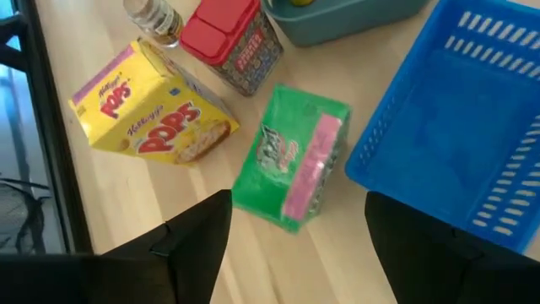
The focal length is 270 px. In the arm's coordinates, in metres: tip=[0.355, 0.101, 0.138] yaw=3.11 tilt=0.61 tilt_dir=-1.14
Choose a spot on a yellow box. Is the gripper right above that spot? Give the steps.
Yellow box: pixel (153, 116)
Spot straight below the gripper: (309, 203)
Offset right in the picture ~ -0.111 m
Offset up in the picture ~ 0.061 m
Picture right, in the arm's axes = (cos(yaw), sin(yaw)) = (cos(3.11), sin(3.11)) = (-1.000, 0.032)
Picture up, in the arm's axes = (-sin(yaw), cos(yaw)) = (-0.032, -1.000)
Move = offset right * picture right + offset up * picture up = -0.111 * (-1.000, 0.032) + 0.061 * (-0.032, -1.000) = (0.109, -0.065) m
Goal = tip + move = (0.355, 0.101) + (0.109, -0.065) = (0.464, 0.036) m
Distance to move = sqrt(0.109**2 + (-0.065)**2) = 0.127 m
Lined up (within 0.02 m)? 0.127 >= 0.02, so no
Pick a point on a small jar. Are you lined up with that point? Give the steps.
Small jar: pixel (153, 13)
Spot straight below the gripper: (309, 203)
Offset right in the picture ~ -0.164 m
Offset up in the picture ~ 0.191 m
Picture right, in the arm's axes = (cos(yaw), sin(yaw)) = (cos(3.11), sin(3.11)) = (-1.000, 0.032)
Picture up, in the arm's axes = (-sin(yaw), cos(yaw)) = (-0.032, -1.000)
Move = offset right * picture right + offset up * picture up = -0.164 * (-1.000, 0.032) + 0.191 * (-0.032, -1.000) = (0.158, -0.196) m
Goal = tip + move = (0.355, 0.101) + (0.158, -0.196) = (0.513, -0.095) m
Distance to move = sqrt(0.158**2 + (-0.196)**2) = 0.252 m
Lined up (within 0.02 m)? 0.252 >= 0.02, so no
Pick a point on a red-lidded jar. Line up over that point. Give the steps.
Red-lidded jar: pixel (228, 36)
Spot straight below the gripper: (309, 203)
Offset right in the picture ~ -0.065 m
Offset up in the picture ~ 0.126 m
Picture right, in the arm's axes = (cos(yaw), sin(yaw)) = (cos(3.11), sin(3.11)) = (-1.000, 0.032)
Picture up, in the arm's axes = (-sin(yaw), cos(yaw)) = (-0.032, -1.000)
Move = offset right * picture right + offset up * picture up = -0.065 * (-1.000, 0.032) + 0.126 * (-0.032, -1.000) = (0.061, -0.128) m
Goal = tip + move = (0.355, 0.101) + (0.061, -0.128) = (0.416, -0.027) m
Distance to move = sqrt(0.061**2 + (-0.128)**2) = 0.142 m
Lined up to begin with (within 0.02 m)? 0.142 >= 0.02, so no
